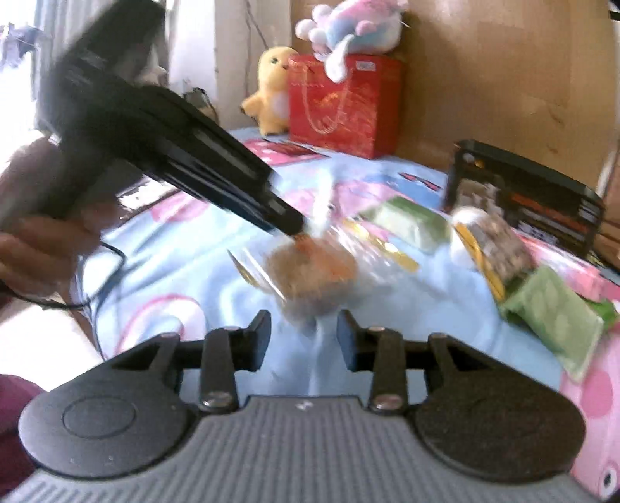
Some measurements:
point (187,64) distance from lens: 780 mm
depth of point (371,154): 507 mm
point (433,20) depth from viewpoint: 372 mm
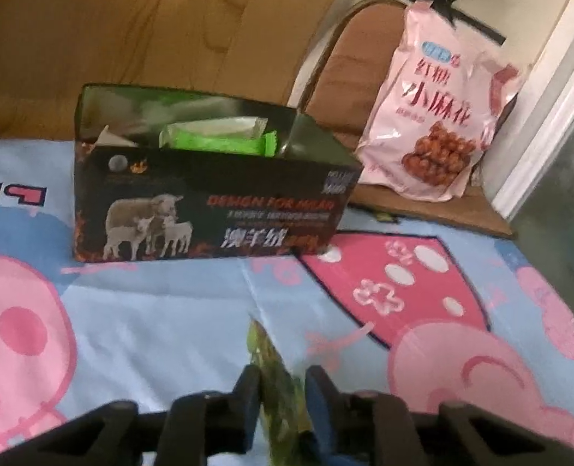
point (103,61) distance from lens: 370 mm
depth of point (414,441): 70 mm
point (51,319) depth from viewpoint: 200 mm
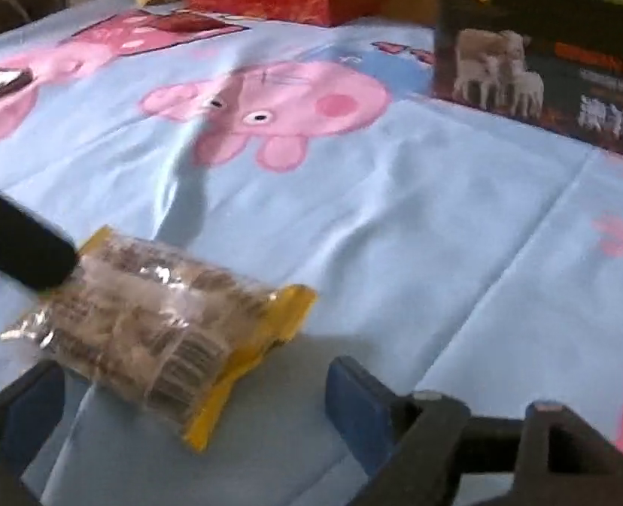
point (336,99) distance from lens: 343 mm
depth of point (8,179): 279 mm
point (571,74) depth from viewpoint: 285 mm
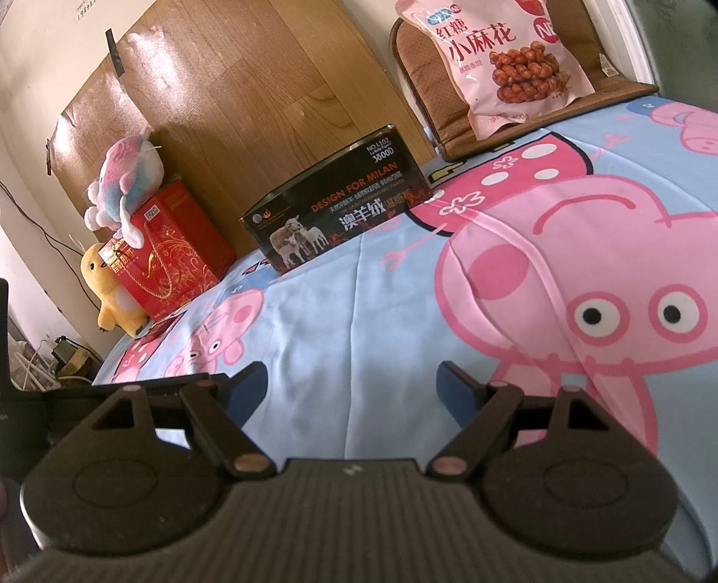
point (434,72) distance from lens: 429 mm
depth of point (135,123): 505 mm
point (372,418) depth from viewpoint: 163 mm
